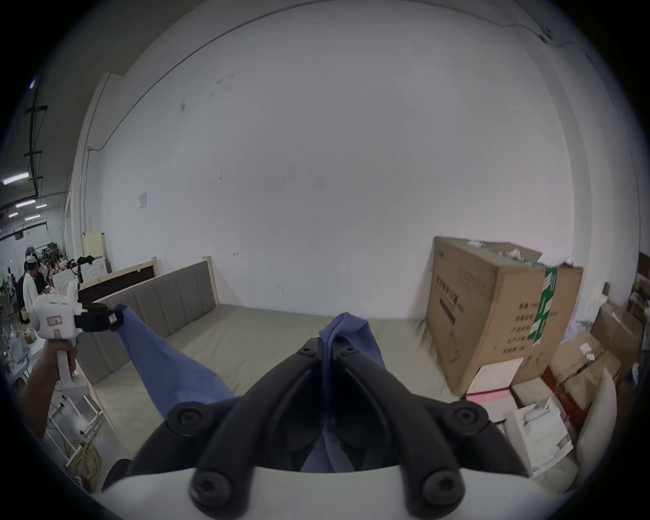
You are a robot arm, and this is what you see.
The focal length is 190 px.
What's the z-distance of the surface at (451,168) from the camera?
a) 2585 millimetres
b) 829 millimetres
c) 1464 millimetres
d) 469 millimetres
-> b
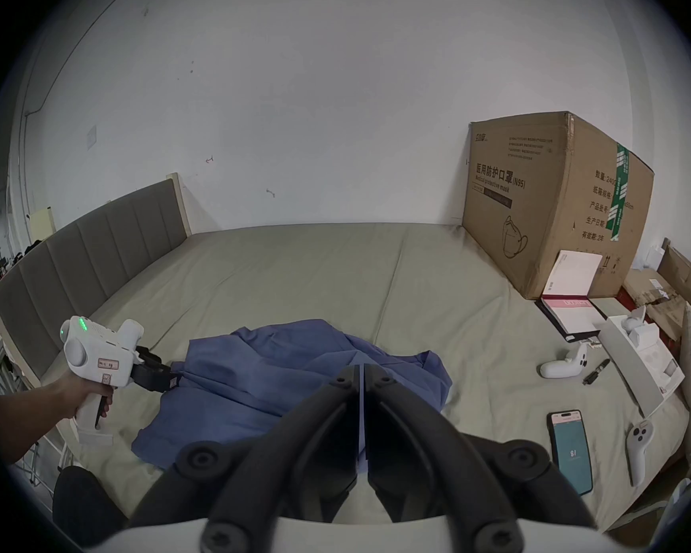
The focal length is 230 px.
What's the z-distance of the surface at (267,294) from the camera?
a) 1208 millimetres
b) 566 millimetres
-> b
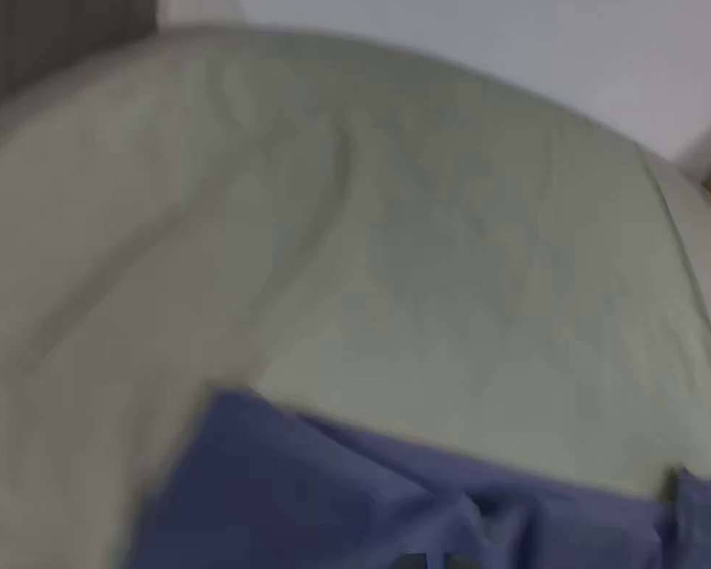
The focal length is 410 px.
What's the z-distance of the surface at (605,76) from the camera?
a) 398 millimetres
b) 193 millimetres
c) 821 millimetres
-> c
